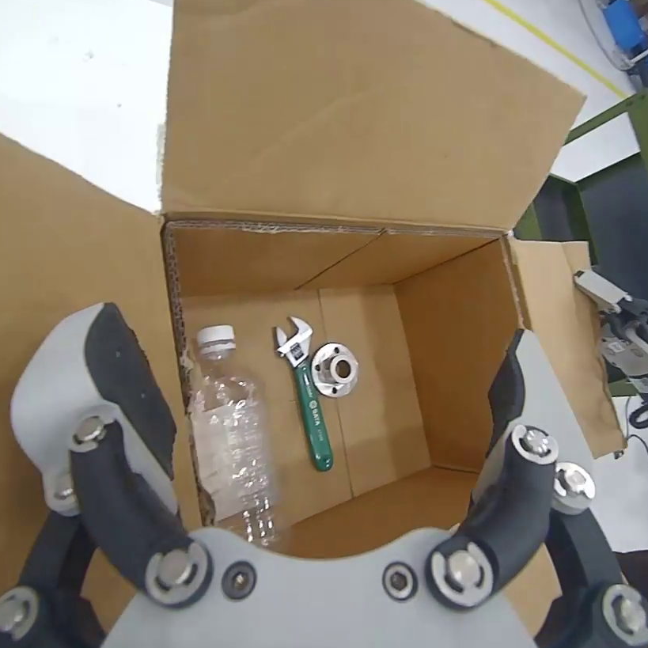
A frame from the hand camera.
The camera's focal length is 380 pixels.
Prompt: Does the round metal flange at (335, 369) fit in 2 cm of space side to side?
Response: No

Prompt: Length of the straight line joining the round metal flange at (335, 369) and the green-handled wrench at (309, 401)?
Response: About 4.1 cm, straight-line.

